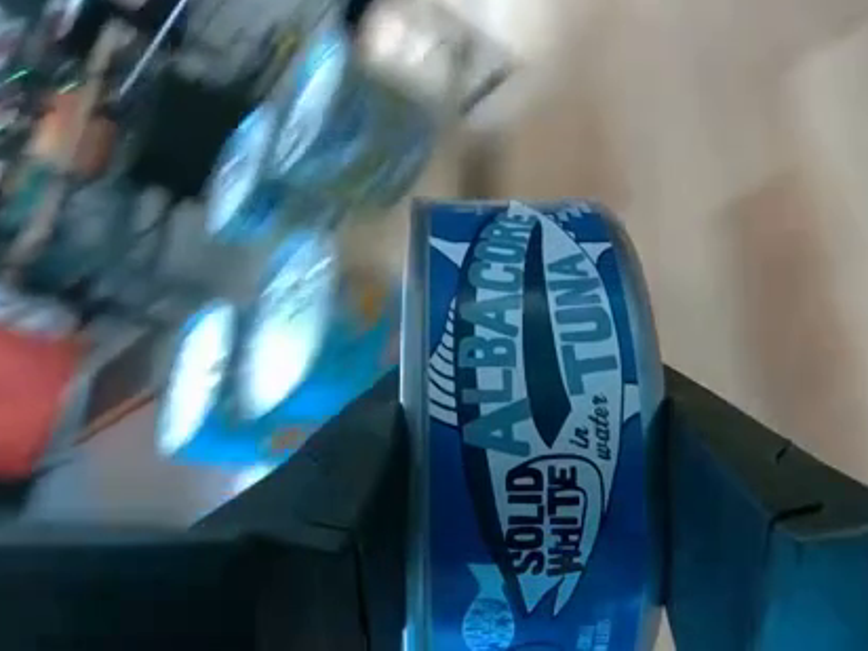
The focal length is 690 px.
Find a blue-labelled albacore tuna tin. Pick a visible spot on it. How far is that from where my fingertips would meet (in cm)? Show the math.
Where the fingertips would meet: at (524, 397), depth: about 11.0 cm
Blue-labelled albacore tuna tin: at (525, 445), depth: about 7.8 cm
Ahead = object depth - fingertip depth = 7.8 - 11.0 = -3.2 cm
Right of the fingertips: about -0.3 cm
Down from the fingertips: about 0.0 cm
Straight-line distance = sqrt(ahead^2 + right^2 + down^2) = sqrt((-3.2)^2 + (-0.3)^2 + 0.0^2) = 3.2 cm
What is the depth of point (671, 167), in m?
0.324
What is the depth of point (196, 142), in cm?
347.5
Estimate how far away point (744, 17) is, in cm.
32.3
